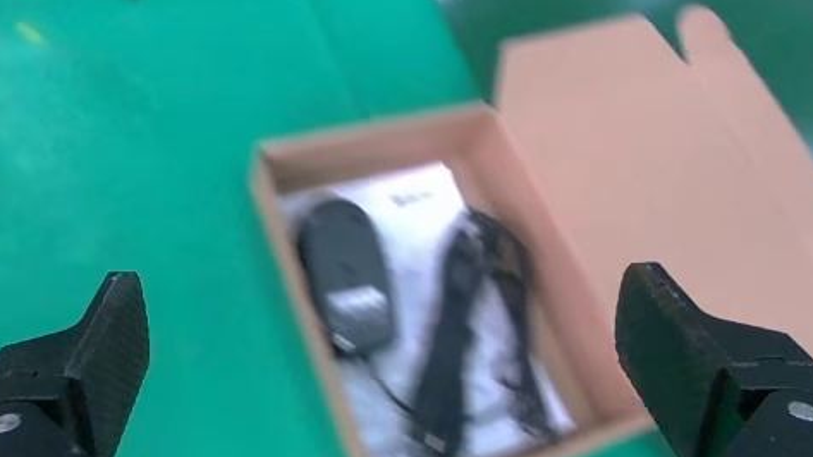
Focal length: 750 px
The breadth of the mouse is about 55 millimeters.
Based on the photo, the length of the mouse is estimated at 104 millimeters.
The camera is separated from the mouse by 491 millimeters.
